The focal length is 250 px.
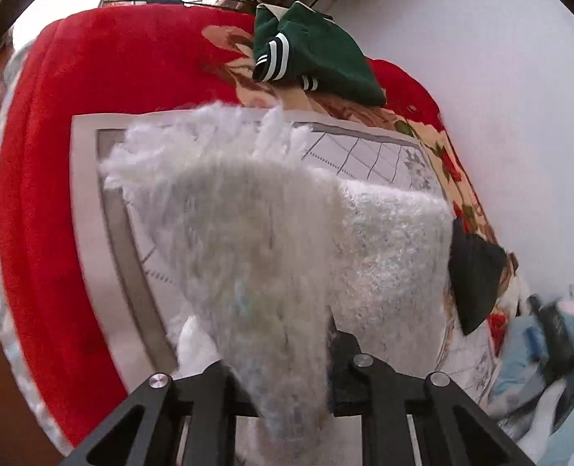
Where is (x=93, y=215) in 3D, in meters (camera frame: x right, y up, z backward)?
(-0.173, 0.019, -0.180)

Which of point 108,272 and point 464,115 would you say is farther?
point 464,115

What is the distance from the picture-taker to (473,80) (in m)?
0.803

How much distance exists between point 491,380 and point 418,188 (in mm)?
605

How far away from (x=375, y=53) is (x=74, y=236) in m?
1.579

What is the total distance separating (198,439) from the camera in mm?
42

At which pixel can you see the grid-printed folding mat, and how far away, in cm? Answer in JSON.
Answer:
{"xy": [89, 197], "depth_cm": 18.1}

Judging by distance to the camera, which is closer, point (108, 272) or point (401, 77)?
point (108, 272)

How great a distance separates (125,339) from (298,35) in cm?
55.1

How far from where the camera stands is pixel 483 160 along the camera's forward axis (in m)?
0.904

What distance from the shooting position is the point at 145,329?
0.580 feet

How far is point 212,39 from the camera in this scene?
34.6 centimetres

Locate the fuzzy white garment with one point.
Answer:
(278, 222)

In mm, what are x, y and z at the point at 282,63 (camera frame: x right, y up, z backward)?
(-9, 301, -379)

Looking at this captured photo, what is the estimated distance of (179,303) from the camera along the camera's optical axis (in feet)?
0.655

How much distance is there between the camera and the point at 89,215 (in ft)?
0.584

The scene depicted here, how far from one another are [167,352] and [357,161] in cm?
41.3

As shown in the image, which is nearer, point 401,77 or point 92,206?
point 92,206

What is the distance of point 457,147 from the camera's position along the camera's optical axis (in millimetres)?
994
